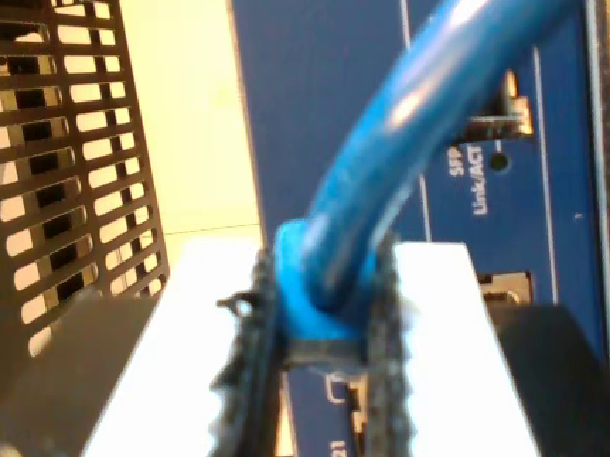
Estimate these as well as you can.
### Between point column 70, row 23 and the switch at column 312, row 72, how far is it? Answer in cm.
37.2 cm

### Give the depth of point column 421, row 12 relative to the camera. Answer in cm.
10.7 cm

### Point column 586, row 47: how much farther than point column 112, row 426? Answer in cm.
3.4 cm

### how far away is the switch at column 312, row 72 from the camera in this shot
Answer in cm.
11.0 cm

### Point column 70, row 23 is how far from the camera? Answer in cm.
45.2 cm

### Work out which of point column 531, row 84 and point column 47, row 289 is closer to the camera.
point column 531, row 84

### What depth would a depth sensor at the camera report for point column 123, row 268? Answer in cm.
47.5 cm

